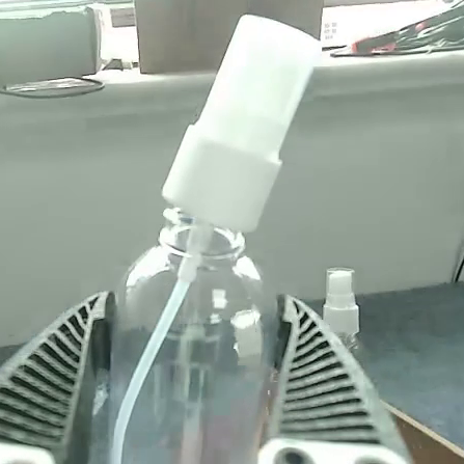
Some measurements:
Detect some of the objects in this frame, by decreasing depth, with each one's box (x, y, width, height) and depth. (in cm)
white spray cap: [323, 268, 36, 66]; 30.3 cm
white spray cap: [162, 16, 159, 215]; 9.3 cm

